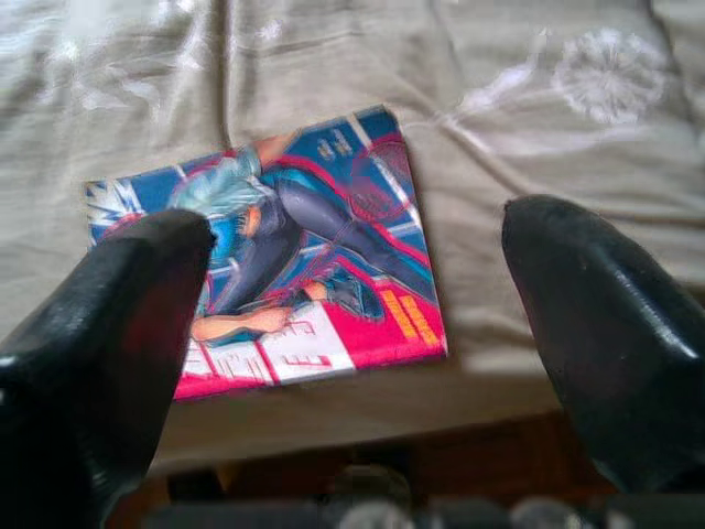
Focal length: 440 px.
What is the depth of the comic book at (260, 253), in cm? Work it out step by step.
Actual span ≈ 15.0 cm
Edge pixels: (239, 149), (288, 383)
Apparent span = √((288 − 239)² + (383 − 149)²) = 239 px
Depth = focal length × actual span ÷ apparent span = 440 × 15.0 ÷ 239 = 27.6 cm
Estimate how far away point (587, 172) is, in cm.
25.7
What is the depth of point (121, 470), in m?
0.065
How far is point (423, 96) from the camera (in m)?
0.284
